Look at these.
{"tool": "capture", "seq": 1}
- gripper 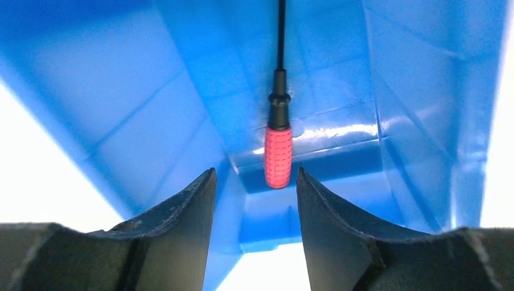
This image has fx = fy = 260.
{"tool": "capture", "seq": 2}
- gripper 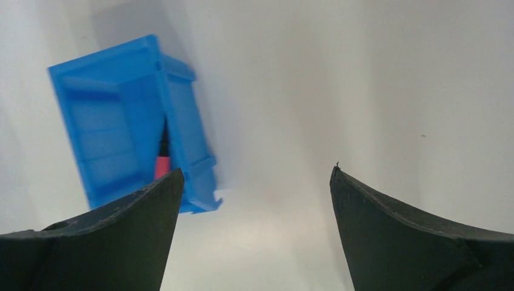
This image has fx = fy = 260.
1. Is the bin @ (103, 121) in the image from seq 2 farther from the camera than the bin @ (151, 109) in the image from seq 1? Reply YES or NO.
YES
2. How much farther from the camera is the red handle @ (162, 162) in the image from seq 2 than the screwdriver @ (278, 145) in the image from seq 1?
22 centimeters
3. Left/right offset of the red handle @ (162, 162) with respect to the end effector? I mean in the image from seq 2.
15 centimeters to the left
